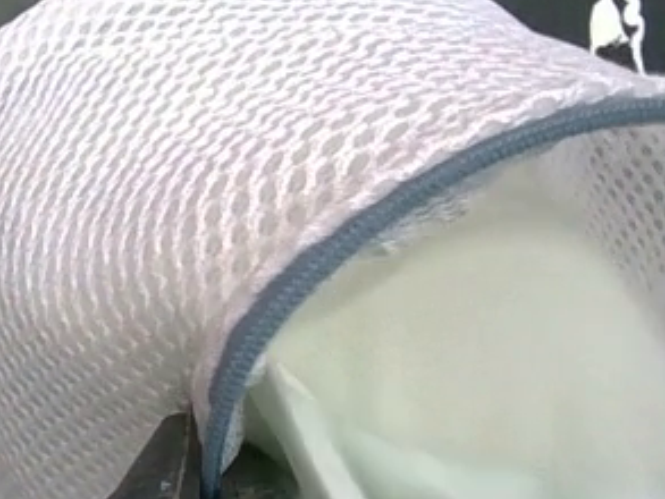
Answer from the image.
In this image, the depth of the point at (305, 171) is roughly 118 millimetres.
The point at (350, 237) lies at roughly 109 millimetres from the camera.
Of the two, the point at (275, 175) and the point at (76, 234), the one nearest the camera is the point at (275, 175).
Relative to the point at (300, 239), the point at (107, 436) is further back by 32 millimetres.
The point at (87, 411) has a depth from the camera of 144 millimetres.
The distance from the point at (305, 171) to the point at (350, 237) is 13 millimetres.
